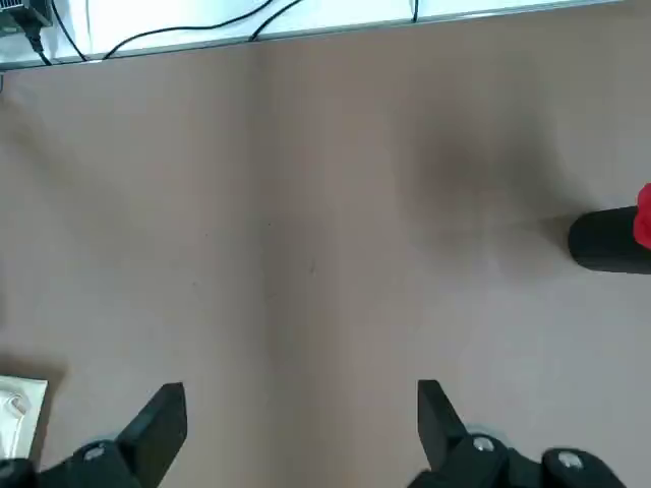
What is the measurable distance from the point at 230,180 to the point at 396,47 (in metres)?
0.352

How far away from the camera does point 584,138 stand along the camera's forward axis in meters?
0.638

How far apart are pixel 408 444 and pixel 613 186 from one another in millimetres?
536

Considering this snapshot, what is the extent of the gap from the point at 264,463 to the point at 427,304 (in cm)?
36.8

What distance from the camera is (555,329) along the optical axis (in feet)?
2.071

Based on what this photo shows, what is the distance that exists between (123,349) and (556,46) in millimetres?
870

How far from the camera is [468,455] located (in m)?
0.091

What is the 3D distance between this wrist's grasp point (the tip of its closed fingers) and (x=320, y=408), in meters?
0.523

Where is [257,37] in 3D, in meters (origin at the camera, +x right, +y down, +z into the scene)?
(-0.116, -0.351, 0.657)

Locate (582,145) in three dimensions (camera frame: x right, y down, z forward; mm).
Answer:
(417, -163, 638)

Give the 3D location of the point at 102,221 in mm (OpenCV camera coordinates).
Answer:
(-373, -41, 650)

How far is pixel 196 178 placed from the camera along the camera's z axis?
2.128 feet

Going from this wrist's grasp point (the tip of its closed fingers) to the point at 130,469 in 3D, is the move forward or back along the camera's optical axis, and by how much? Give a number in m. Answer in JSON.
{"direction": "back", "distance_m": 0.051}

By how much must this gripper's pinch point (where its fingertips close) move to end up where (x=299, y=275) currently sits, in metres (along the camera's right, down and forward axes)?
(-0.036, -0.007, 0.486)

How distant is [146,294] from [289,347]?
0.250 metres

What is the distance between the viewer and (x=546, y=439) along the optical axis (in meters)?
0.626

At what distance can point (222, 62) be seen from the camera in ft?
2.143

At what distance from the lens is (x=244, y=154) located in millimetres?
648

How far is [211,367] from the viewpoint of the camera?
640 mm

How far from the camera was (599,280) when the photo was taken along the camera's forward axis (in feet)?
2.073

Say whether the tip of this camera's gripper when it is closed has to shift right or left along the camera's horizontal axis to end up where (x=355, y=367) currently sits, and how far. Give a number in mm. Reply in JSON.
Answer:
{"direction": "right", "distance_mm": 55}

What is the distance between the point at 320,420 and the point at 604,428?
1.489 ft
